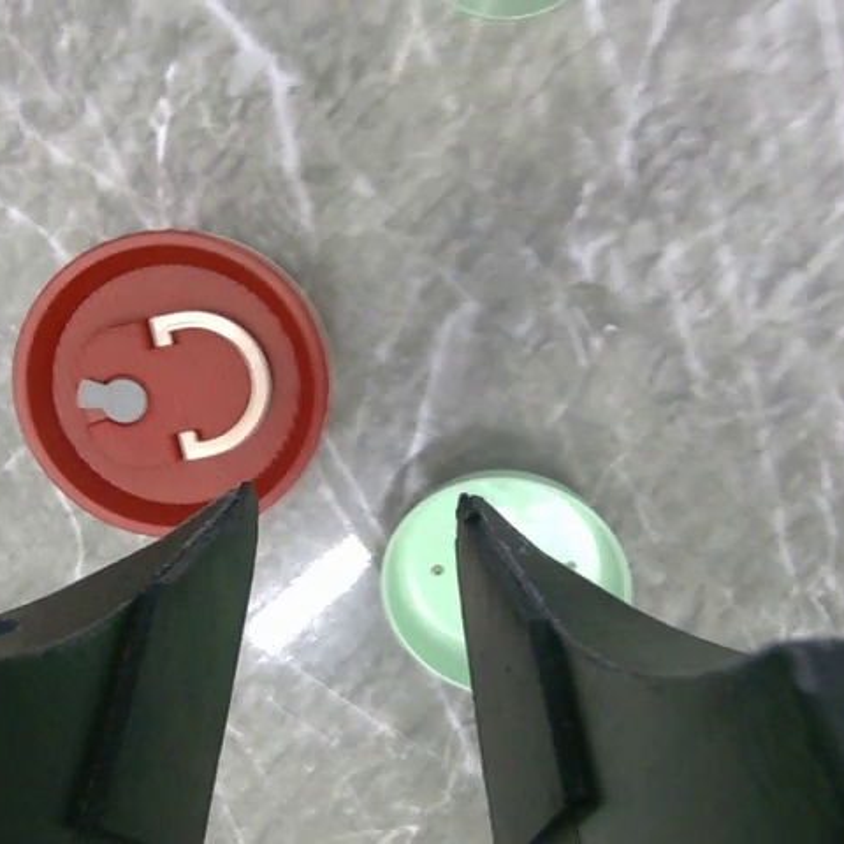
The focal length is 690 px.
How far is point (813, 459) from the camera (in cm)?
35.7
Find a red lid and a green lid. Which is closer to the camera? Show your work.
Red lid: pixel (171, 378), depth ≈ 25.5 cm
Green lid: pixel (429, 600), depth ≈ 34.5 cm
Compare the depths: 25.5 < 34.5
Answer: red lid
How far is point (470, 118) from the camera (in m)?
0.309
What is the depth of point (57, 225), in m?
0.300
